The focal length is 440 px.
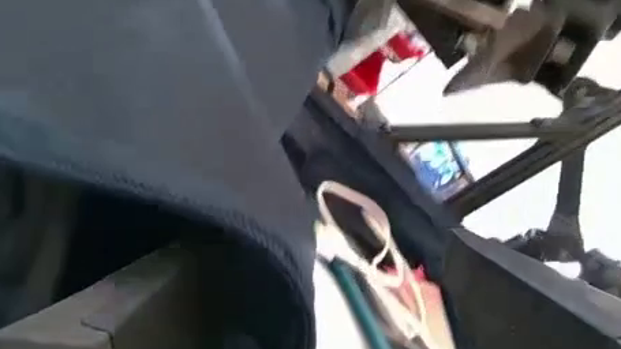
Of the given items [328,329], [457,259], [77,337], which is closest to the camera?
[77,337]

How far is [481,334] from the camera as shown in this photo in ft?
0.30

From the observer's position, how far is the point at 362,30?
0.30 metres

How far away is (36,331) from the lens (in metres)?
0.06

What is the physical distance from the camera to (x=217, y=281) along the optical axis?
9.6 cm

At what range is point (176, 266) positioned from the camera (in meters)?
0.08

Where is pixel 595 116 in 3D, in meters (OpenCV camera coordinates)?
(0.354, -0.072, 0.558)

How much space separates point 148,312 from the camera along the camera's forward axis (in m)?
0.06

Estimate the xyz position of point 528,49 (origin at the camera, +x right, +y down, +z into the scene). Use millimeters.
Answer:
(139, -79, 284)

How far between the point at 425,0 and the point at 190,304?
28.6cm

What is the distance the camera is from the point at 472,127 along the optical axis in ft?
1.75

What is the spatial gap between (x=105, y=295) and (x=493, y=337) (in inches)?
2.78

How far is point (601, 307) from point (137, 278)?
73mm

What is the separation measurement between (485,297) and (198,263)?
0.06 meters

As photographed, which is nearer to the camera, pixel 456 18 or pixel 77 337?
pixel 77 337

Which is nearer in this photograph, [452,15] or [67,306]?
[67,306]

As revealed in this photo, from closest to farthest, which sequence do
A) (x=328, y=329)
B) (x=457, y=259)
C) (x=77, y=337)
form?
(x=77, y=337) < (x=457, y=259) < (x=328, y=329)

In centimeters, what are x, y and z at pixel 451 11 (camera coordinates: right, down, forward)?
(9.5, -11.1, 30.1)

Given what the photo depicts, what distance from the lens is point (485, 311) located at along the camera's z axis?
0.291 feet

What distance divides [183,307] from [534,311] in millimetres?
60

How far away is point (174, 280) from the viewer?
0.07 metres
